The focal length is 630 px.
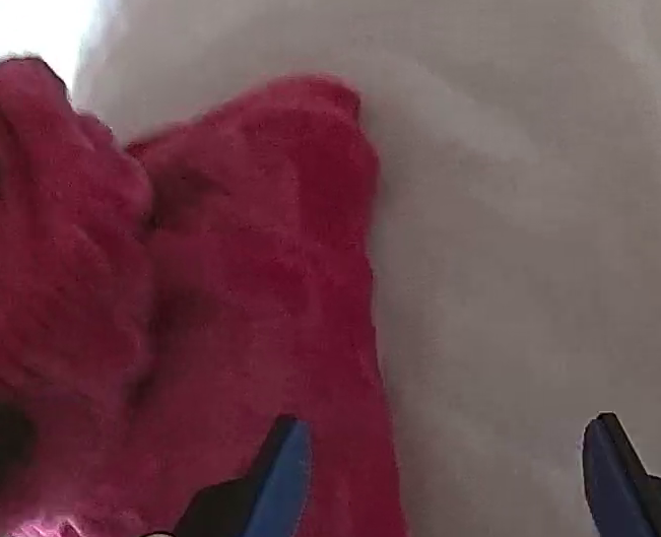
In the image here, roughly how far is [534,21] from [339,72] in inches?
3.34

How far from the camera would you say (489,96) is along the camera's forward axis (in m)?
0.21

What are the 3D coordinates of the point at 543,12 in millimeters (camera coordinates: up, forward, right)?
(92, 200, 73)

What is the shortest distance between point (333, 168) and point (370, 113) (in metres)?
0.04

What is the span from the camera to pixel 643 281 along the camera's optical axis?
0.580 ft

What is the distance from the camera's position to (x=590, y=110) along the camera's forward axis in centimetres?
18.8

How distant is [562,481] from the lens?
0.17 metres

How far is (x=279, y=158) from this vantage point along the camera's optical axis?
21.7cm

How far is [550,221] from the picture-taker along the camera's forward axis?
0.20 meters

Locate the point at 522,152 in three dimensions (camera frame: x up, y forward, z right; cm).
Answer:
(3.9, 20.2, 6.4)

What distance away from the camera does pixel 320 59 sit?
261 millimetres

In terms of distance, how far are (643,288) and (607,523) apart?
104mm

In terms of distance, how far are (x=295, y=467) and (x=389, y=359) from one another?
4.08 inches

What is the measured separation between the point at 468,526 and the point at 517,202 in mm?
108

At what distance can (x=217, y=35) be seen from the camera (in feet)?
1.03

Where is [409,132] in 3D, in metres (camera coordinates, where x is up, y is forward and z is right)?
(0.050, 0.225, 0.028)

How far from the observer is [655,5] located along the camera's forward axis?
17.5 cm

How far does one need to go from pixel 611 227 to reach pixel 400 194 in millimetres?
76
